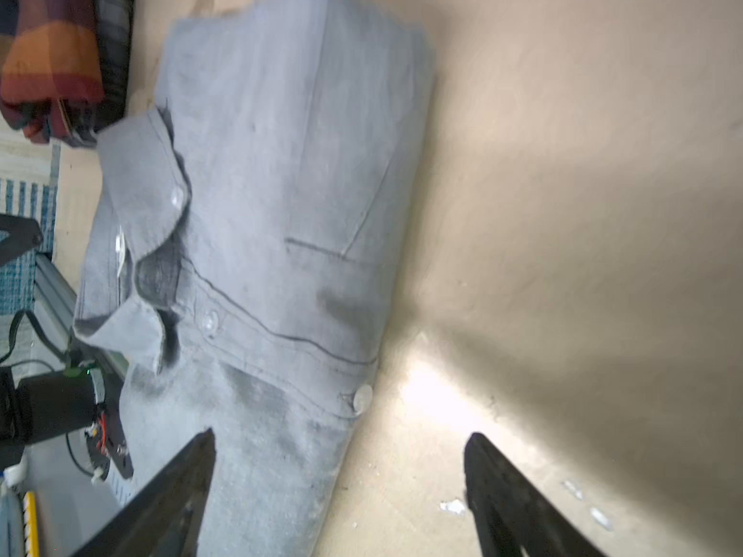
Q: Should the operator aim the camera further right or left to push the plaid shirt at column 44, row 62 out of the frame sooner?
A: right
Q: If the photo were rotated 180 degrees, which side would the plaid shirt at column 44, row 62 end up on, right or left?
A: right
